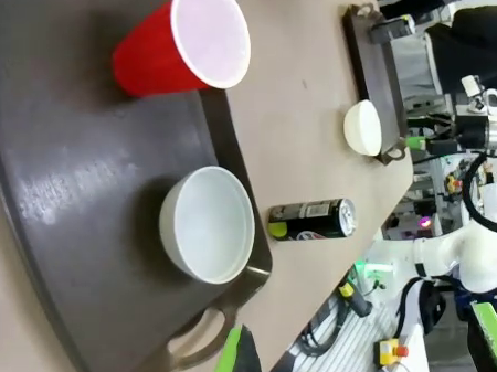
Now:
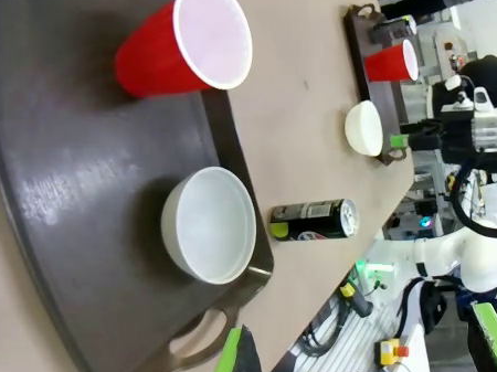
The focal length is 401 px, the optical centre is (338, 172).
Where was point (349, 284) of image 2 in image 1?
[348, 284]
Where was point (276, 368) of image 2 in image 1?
[275, 367]
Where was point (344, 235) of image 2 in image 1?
[342, 235]
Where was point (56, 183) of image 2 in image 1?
[54, 183]
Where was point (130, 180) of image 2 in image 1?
[129, 180]
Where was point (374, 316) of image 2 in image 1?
[374, 316]
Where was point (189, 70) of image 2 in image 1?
[187, 68]
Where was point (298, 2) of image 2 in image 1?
[297, 2]
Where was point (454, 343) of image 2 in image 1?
[453, 343]
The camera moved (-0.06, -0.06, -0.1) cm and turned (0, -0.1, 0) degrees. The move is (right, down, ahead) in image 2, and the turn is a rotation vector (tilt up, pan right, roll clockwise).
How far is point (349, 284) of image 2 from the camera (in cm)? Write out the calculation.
Same point in image 1: (348, 284)
Lens distortion: small
With the camera's turn undone = (348, 284) rotated by (0, 0.1, 0) degrees = (349, 284)
Disparity in x = 349 - 349 = 0 px, too small to triangulate
Estimated depth ≈ 98.3 cm
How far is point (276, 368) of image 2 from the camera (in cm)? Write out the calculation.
Same point in image 1: (275, 367)
Lens distortion: too large to triangulate
Estimated depth ≈ 72.6 cm
